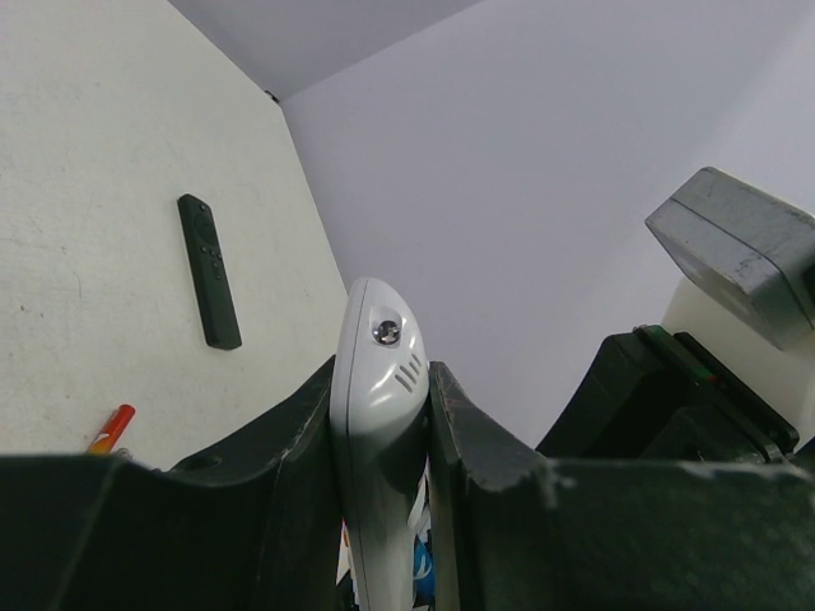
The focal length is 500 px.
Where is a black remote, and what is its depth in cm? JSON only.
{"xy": [219, 318], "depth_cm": 43.6}
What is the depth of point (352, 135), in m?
0.919
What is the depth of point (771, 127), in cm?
75.7
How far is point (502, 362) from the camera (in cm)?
83.5
